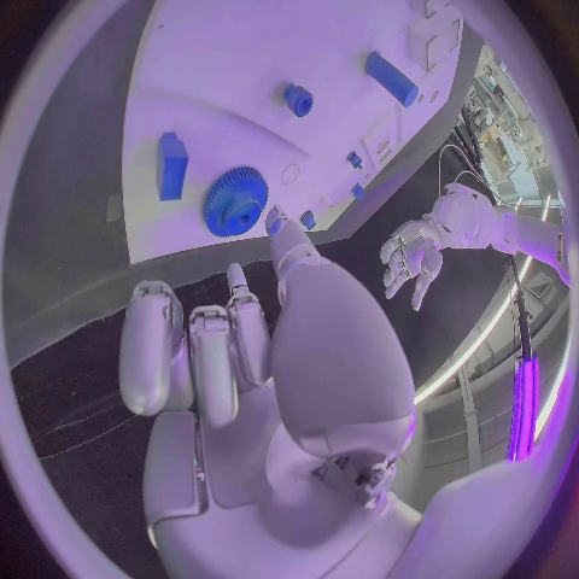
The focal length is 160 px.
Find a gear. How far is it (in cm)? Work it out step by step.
Pixel: (235, 199)
Edge pixels: (209, 229), (261, 177)
Size in the image = sqrt((261 - 209)**2 + (229 - 177)**2) = 74 px
Actual size ~ 5.7 cm
Distance = focal length * actual size / size in the image = 160 * 5.7 / 74 = 12.3 cm
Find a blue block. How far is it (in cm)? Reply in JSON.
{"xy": [173, 167], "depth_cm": 5.8}
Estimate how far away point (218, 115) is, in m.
0.07
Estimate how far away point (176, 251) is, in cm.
14.0
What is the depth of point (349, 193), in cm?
29.5
